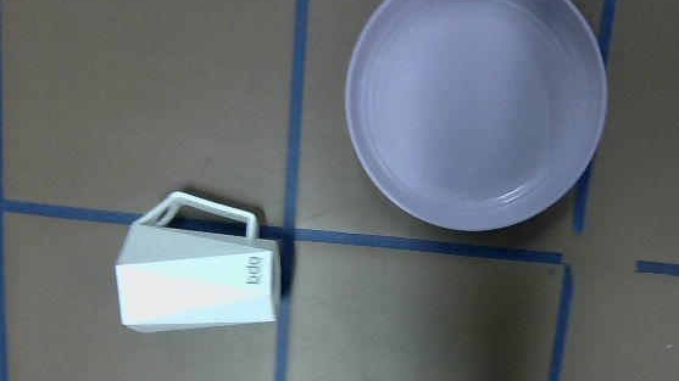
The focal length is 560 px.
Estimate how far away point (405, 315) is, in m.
0.49
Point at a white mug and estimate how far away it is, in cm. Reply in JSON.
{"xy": [194, 290], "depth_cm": 40.9}
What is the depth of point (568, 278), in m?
0.48
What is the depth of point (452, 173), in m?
0.46
